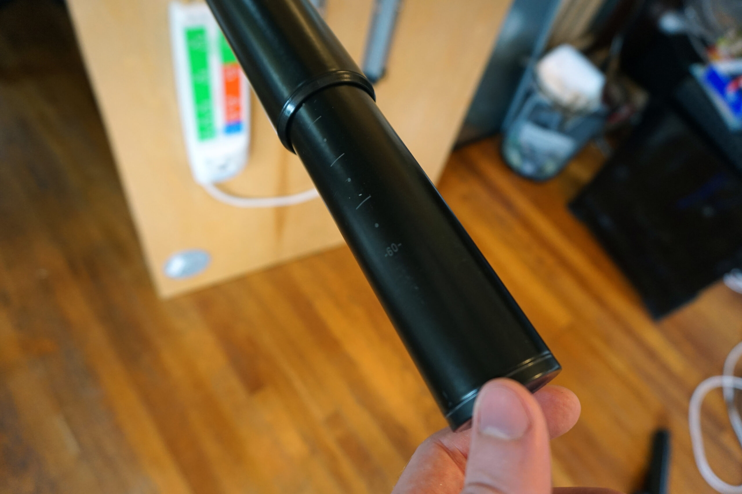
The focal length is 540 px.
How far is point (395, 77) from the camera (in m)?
0.735
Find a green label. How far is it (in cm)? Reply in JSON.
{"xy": [200, 81], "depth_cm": 58.6}
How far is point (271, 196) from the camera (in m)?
0.830
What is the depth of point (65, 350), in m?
0.833
